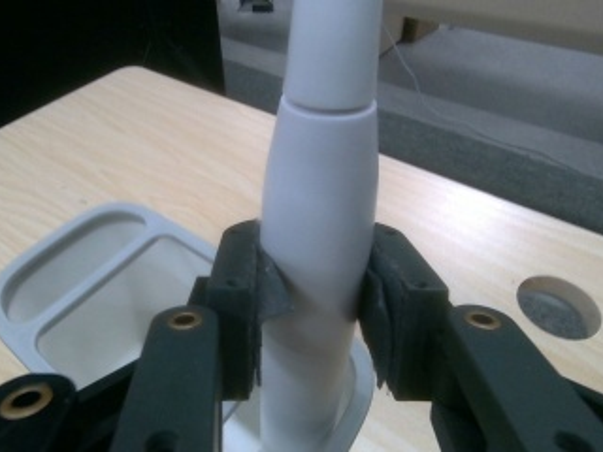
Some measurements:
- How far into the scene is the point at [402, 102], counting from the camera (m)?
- Roughly 1.707 m from the viewpoint.
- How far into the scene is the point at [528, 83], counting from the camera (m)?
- Roughly 1.789 m from the viewpoint.
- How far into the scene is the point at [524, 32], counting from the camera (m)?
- Roughly 1.315 m from the viewpoint.
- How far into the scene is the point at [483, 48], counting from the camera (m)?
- Roughly 2.015 m from the viewpoint.
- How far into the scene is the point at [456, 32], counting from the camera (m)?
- Roughly 2.136 m from the viewpoint.
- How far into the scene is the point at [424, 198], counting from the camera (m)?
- Roughly 0.358 m from the viewpoint.
